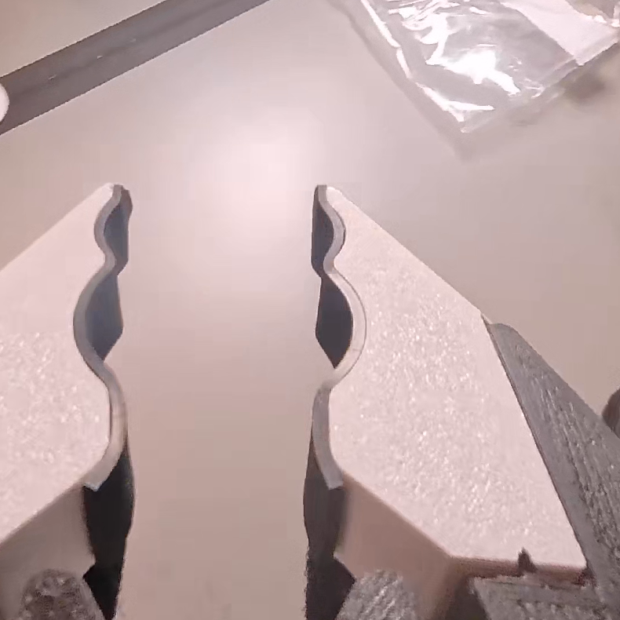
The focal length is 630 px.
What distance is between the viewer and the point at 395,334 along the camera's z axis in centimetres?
9.5

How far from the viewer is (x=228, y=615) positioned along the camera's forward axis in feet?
1.077

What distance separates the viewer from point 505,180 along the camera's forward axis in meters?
0.471

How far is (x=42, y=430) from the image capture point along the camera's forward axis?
0.074 metres

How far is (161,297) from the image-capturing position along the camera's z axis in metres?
0.386

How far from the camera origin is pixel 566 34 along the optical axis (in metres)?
0.502

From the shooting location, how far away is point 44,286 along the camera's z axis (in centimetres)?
9.5

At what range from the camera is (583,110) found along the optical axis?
20.20 inches
